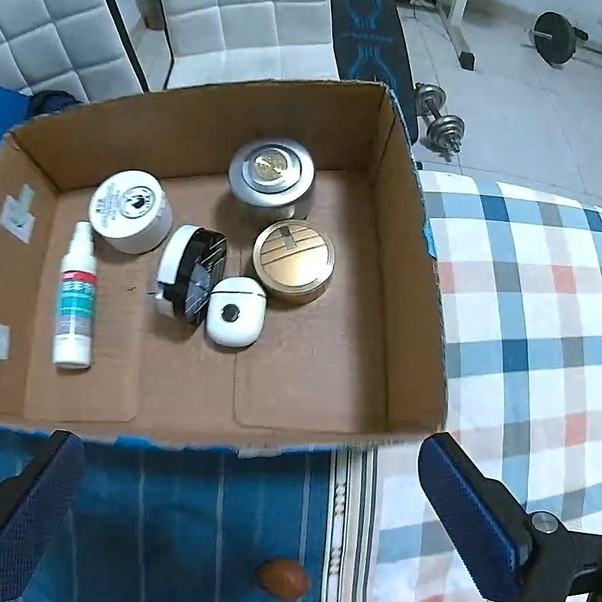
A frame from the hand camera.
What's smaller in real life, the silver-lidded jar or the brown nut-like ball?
The brown nut-like ball.
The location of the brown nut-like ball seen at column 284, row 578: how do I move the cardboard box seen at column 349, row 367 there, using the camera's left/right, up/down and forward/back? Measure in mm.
52 mm to the left, 156 mm down, 53 mm back.
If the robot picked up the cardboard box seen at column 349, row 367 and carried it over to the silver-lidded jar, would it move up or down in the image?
Up.
